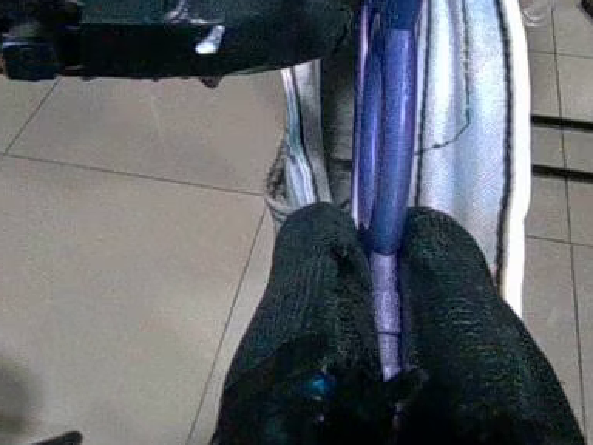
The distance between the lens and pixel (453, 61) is 12.2 cm.
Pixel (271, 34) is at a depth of 14.3 cm.
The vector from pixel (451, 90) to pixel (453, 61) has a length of 0.7 cm.
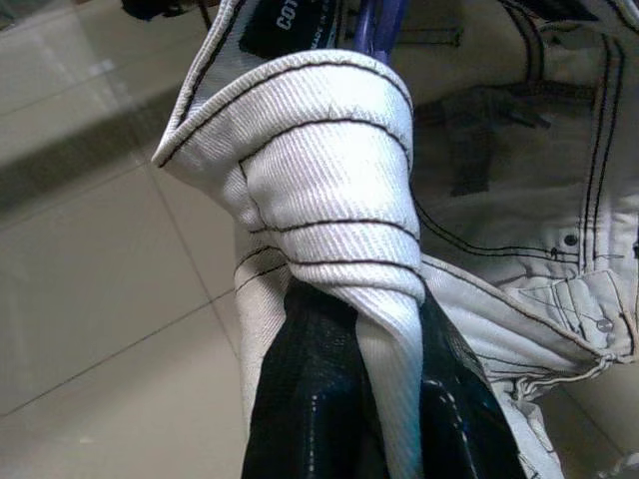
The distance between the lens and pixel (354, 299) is 6.0 cm.
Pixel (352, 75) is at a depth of 6.4 cm.
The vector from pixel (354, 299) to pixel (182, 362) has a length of 93.9 cm.
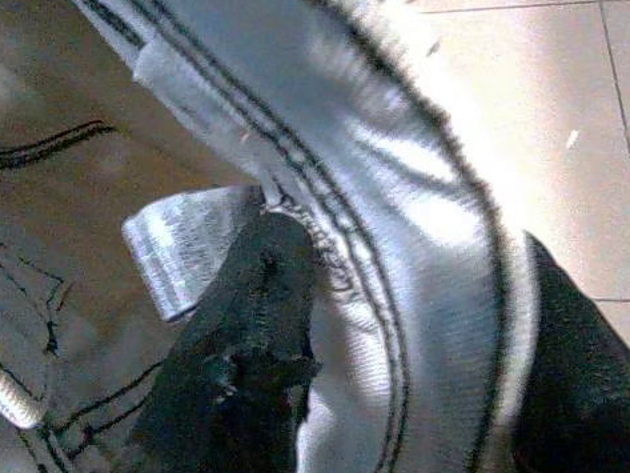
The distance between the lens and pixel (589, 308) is 6.2 cm.
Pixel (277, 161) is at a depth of 8.7 cm.
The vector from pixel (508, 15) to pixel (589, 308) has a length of 95.1 cm.
